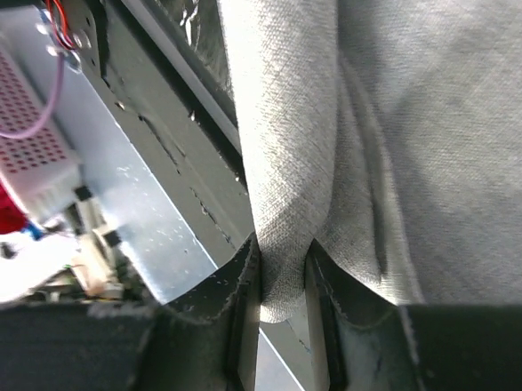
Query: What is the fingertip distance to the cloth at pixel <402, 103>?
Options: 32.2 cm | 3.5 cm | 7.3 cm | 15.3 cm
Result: 7.3 cm
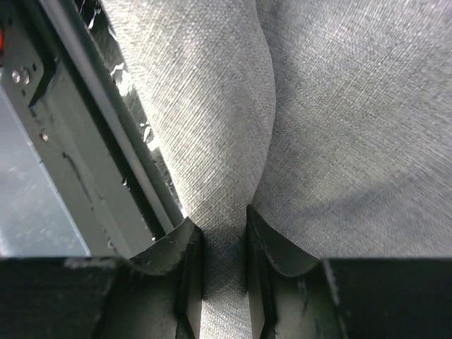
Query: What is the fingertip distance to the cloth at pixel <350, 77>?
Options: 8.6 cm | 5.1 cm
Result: 8.6 cm
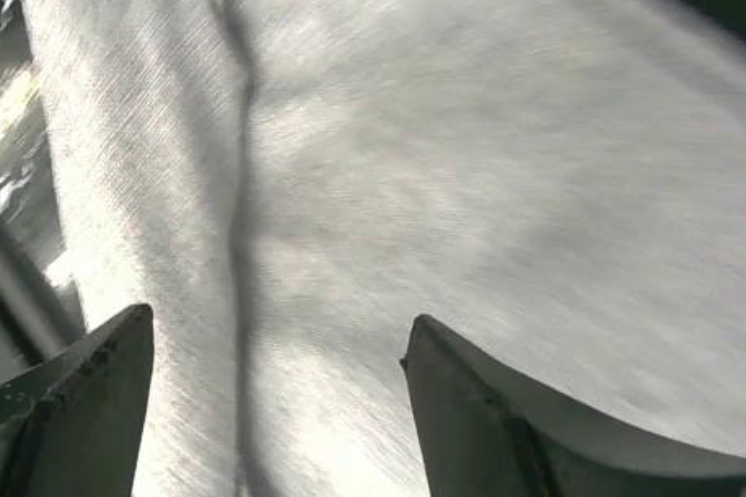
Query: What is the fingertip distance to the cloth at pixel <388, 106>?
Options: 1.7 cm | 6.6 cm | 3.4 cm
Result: 6.6 cm
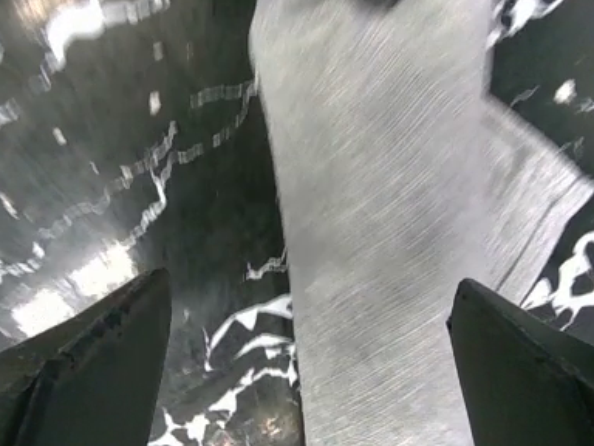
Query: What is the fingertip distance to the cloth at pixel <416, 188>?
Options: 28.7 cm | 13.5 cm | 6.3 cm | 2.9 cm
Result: 6.3 cm
